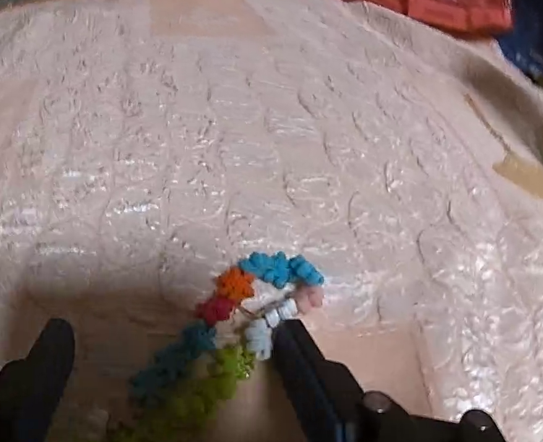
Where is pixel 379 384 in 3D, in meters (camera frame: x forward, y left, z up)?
(0.119, -0.040, -0.054)

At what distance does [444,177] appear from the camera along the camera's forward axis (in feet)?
0.648

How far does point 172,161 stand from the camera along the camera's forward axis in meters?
0.179

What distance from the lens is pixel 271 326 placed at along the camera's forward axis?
0.125 meters

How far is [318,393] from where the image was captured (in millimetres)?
86

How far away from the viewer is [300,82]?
0.792ft

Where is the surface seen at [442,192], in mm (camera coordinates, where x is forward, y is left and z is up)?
(189, -93, 15)

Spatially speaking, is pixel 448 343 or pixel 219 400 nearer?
pixel 219 400

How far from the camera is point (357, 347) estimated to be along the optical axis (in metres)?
0.128

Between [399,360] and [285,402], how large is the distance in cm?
4.5

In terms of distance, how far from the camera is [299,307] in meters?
0.135

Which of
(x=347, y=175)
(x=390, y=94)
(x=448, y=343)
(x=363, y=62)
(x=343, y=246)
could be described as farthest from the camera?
(x=363, y=62)

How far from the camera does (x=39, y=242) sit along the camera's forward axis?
13.8 centimetres

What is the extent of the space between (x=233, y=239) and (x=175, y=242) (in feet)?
0.076

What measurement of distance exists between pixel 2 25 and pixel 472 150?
18.42 inches

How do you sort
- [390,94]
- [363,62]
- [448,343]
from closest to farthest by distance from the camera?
[448,343]
[390,94]
[363,62]

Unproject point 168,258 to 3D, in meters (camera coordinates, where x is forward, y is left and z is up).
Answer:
(0.142, 0.040, -0.015)

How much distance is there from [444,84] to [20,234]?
311 millimetres

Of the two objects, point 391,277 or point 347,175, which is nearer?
point 391,277

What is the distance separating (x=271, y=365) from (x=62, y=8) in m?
0.420

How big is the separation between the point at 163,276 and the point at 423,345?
4.06 inches

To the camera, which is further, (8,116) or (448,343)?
(8,116)

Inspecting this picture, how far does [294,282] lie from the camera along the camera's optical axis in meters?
0.142
